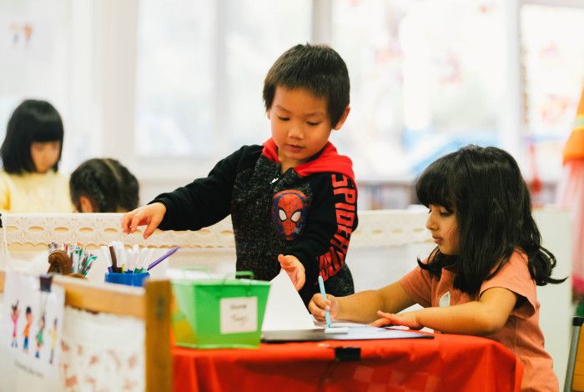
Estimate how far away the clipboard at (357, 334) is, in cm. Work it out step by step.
Endpoints: (260, 338), (432, 334)
Real size ~ 26.9 cm
Apparent size = sqrt((432 - 260)**2 + (338 - 334)**2) = 172 px
Focal length ~ 2050 px
Depth = focal length * real size / apparent size = 2050 * 26.9 / 172 = 320.6 cm
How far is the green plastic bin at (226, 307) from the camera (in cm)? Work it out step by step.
Endpoints: (172, 311), (265, 311)
Real size ~ 13.9 cm
Apparent size = 265 - 172 = 93 px
Depth = focal length * real size / apparent size = 2050 * 13.9 / 93 = 306.4 cm
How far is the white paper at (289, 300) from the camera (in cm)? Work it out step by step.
Endpoints: (283, 270), (283, 330)
Real size ~ 9.6 cm
Apparent size = 330 - 270 = 60 px
Depth = focal length * real size / apparent size = 2050 * 9.6 / 60 = 328.0 cm
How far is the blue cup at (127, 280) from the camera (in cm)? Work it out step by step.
Endpoints: (104, 277), (149, 277)
Real size ~ 7.3 cm
Apparent size = 149 - 104 = 45 px
Depth = focal length * real size / apparent size = 2050 * 7.3 / 45 = 332.6 cm
